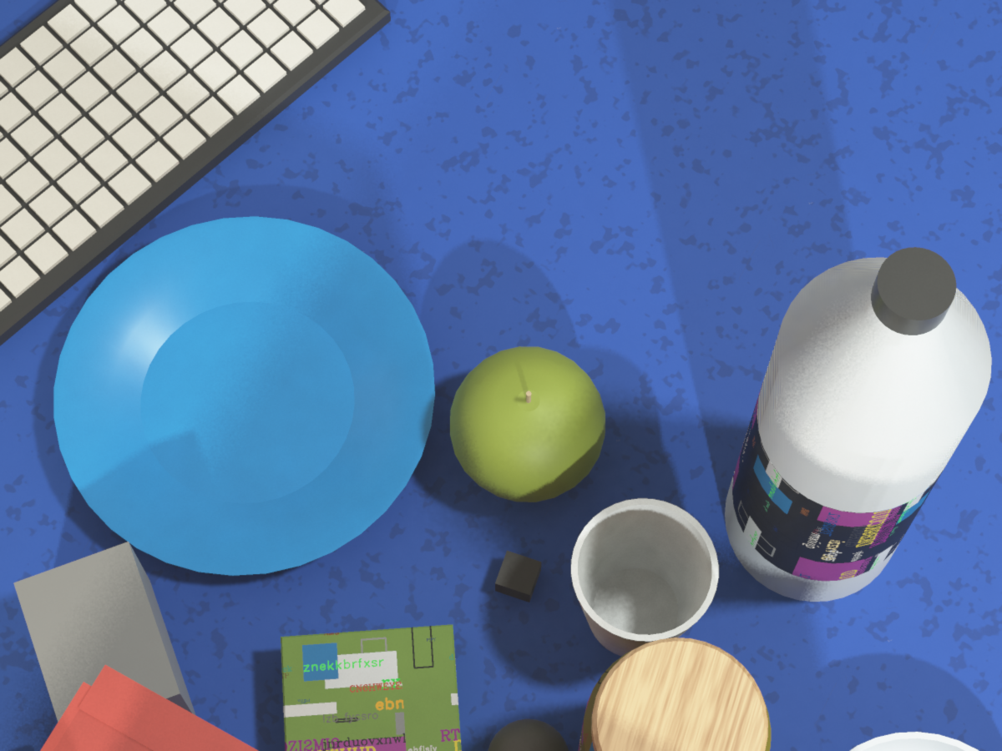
So how far away from us is the cup at column 643, row 573 in this picture? Tell me briefly. I'd say 115.2 cm.
What's the depth of the plate at column 244, row 395 in this frame? Tell me briefly. 118.4 cm from the camera.
Does the block at column 99, row 627 lie farther from the camera than the bottle at column 855, row 422? (yes/no) yes
distance camera the point at column 134, row 393
Tell me briefly. 118.3 cm from the camera.
How far is the point at column 736, row 701 from me, looking through this camera? Tell me briefly. The depth is 99.9 cm.
Does the point at column 131, row 232 fall at a range of less than 70 cm from the camera? (yes/no) no
